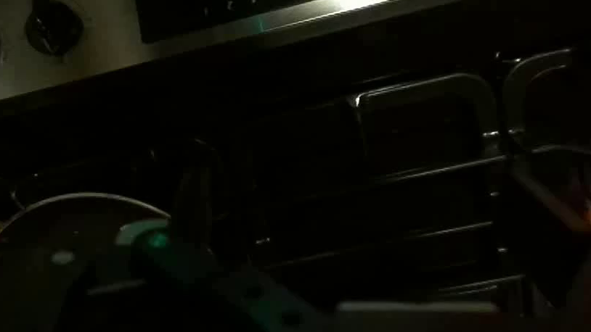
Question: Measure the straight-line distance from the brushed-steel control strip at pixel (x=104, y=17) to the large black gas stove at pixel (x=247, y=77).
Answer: 13.1cm.

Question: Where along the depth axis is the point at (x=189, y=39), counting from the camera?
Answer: 41.9cm.

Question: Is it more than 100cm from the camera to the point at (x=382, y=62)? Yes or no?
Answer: No.

